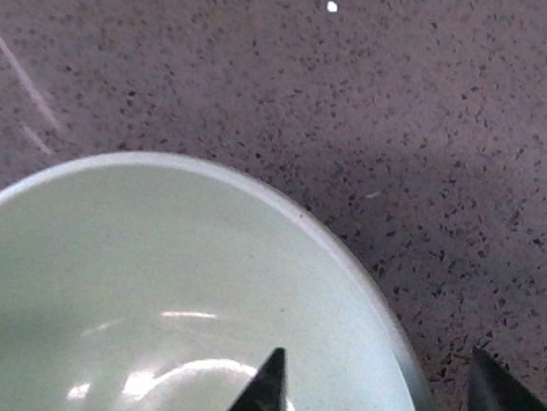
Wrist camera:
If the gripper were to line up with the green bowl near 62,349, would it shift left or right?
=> left
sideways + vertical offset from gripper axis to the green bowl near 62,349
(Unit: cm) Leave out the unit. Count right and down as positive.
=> [-7.0, 3.8]
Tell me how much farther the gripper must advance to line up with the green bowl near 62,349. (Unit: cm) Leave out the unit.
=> 4.6
